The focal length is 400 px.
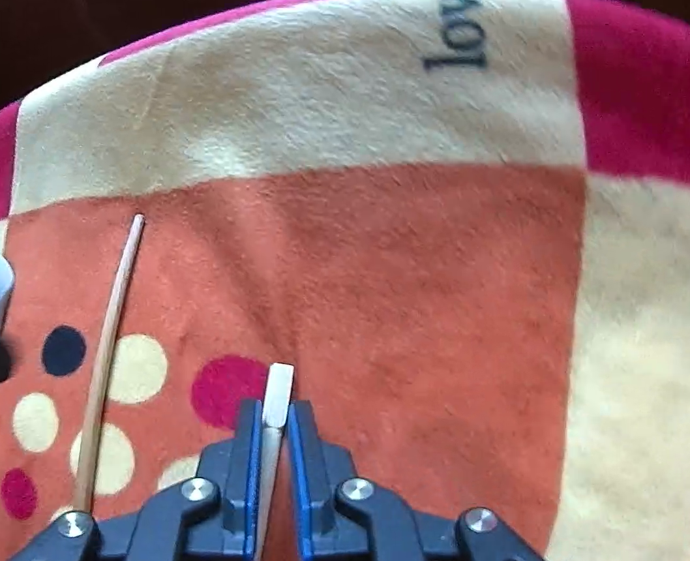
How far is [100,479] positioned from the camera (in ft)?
0.409

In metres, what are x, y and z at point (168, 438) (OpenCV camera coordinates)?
(-0.064, 0.059, 0.130)

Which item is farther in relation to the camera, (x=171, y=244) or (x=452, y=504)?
(x=171, y=244)

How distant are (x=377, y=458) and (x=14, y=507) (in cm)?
18.1

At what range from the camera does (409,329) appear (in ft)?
0.427

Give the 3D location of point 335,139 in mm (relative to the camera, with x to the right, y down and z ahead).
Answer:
(-2, -55, 149)

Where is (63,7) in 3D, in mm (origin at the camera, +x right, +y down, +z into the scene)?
(-454, -503, 447)

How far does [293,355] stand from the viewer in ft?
0.440

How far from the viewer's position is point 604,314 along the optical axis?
0.388 feet

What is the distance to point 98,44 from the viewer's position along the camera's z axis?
535mm

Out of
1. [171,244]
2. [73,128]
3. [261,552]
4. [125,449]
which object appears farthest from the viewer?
[73,128]

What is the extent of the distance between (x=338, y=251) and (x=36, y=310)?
17.3 cm

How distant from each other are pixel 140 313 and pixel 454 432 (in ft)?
0.442

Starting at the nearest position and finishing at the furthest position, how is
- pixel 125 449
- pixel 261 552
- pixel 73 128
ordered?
pixel 261 552 → pixel 125 449 → pixel 73 128

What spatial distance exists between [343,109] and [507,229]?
0.250 ft

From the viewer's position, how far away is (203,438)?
0.417 ft

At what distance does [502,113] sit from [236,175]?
0.365 ft

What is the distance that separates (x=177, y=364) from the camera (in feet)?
0.467

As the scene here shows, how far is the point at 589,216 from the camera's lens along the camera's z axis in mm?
125

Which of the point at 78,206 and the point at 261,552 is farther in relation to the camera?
the point at 78,206

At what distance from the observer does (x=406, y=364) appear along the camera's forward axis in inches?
4.96

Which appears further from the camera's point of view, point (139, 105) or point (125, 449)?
point (139, 105)

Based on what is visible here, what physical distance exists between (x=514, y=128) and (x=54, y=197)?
251 millimetres
